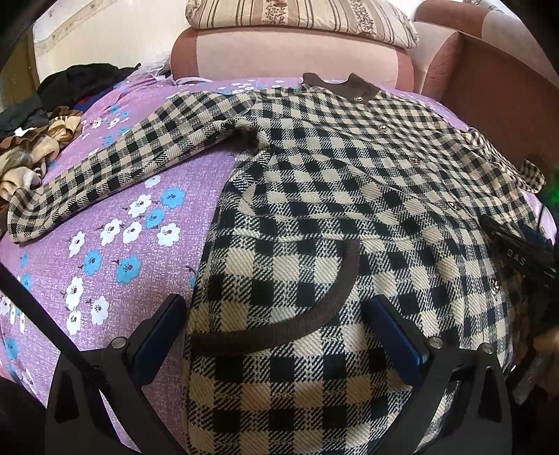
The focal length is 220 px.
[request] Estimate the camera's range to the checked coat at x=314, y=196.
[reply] 16.4 cm
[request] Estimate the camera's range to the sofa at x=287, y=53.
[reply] 44.7 cm
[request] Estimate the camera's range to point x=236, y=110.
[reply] 22.9 cm
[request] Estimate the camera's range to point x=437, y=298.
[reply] 10.1 cm
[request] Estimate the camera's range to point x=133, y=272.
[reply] 11.9 cm
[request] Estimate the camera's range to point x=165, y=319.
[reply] 8.2 cm
